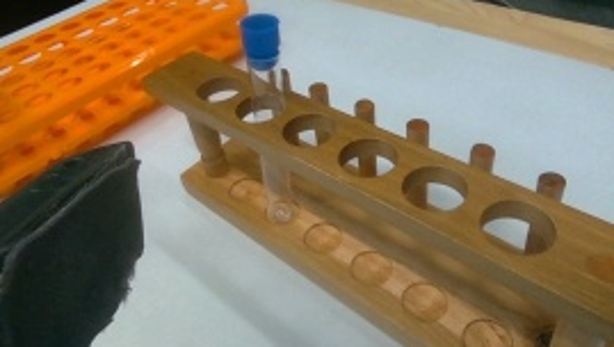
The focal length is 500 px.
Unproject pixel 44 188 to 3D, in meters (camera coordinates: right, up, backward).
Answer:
(-0.037, -0.002, -0.072)

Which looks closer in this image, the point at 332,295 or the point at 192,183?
the point at 332,295

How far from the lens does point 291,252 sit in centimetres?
25.4

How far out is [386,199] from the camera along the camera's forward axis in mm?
172

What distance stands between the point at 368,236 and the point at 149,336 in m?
0.12

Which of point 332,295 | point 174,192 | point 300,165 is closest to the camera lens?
point 300,165

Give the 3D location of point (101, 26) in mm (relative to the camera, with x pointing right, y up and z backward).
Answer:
(-169, 122, -407)

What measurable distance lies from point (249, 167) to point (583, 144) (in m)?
0.20

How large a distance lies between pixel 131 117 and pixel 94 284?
1.094 feet

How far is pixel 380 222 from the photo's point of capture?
0.26 m

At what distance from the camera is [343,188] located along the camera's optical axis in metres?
0.18

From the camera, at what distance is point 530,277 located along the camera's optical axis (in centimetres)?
14.2

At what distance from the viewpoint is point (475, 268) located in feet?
0.51

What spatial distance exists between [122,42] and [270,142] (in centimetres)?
23.4

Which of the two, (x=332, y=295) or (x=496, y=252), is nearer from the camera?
(x=496, y=252)

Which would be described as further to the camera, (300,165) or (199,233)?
(199,233)

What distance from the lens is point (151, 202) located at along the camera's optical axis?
1.032ft

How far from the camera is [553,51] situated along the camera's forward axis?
16.00 inches

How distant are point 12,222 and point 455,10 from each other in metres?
0.49

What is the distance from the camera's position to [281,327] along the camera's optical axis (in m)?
0.24

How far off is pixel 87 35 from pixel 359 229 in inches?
11.22

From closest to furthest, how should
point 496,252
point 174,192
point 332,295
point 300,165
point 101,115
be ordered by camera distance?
1. point 496,252
2. point 300,165
3. point 332,295
4. point 174,192
5. point 101,115

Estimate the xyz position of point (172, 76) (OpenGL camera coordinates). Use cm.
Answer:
(-6.9, 5.0, -25.5)
